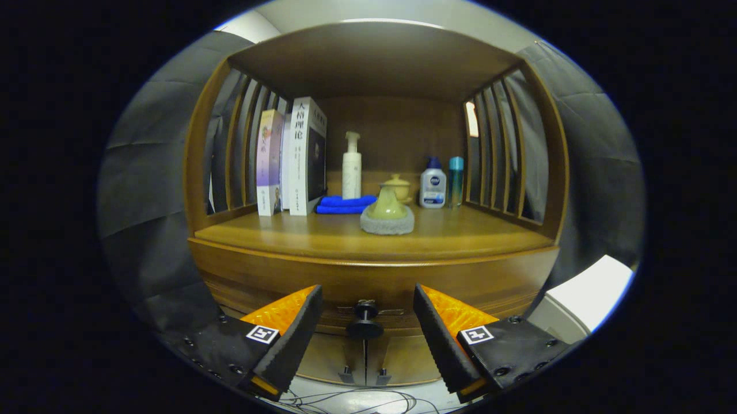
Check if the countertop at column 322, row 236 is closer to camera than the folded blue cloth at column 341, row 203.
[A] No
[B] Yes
B

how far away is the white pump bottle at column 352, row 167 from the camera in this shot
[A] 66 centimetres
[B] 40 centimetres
B

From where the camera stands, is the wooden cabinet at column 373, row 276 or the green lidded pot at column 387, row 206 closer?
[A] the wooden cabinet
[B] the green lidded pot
A

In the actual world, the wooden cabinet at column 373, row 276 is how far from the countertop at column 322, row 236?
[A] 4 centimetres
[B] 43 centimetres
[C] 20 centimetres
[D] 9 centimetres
D

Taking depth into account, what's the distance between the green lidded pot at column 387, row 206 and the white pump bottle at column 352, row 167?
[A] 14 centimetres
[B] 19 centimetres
B

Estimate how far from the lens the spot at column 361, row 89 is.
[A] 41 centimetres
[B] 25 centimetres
A

